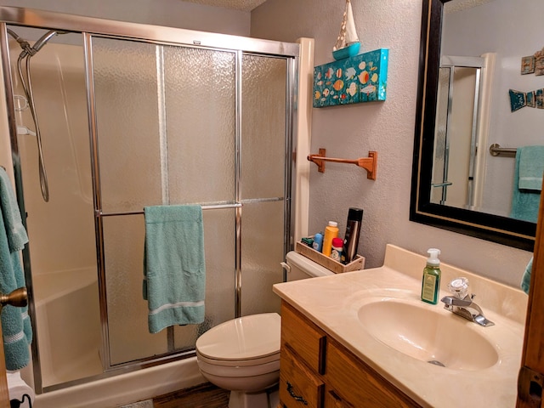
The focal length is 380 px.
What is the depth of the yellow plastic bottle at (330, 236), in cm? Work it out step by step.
Opposite edges: (333, 221), (327, 257)
True size ≈ 16.6 cm
Size in pixels = √((333 − 327)² + (257 − 221)²) = 36 px
Distance = focal length × true size / size in pixels = 380 × 16.6 / 36 = 175.2 cm
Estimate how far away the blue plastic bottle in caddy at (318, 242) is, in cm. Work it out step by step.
Opposite edges: (319, 232), (317, 251)
True size ≈ 9.2 cm
Size in pixels = √((319 − 317)² + (251 − 232)²) = 19 px
Distance = focal length × true size / size in pixels = 380 × 9.2 / 19 = 184.0 cm
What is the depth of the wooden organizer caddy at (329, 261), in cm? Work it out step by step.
Opposite edges: (294, 250), (364, 266)
True size ≈ 31.1 cm
Size in pixels = √((364 − 294)² + (266 − 250)²) = 72 px
Distance = focal length × true size / size in pixels = 380 × 31.1 / 72 = 164.1 cm
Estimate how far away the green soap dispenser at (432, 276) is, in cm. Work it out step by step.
Opposite edges: (434, 248), (429, 303)
True size ≈ 17.8 cm
Size in pixels = √((434 − 429)² + (303 − 248)²) = 55 px
Distance = focal length × true size / size in pixels = 380 × 17.8 / 55 = 123.0 cm
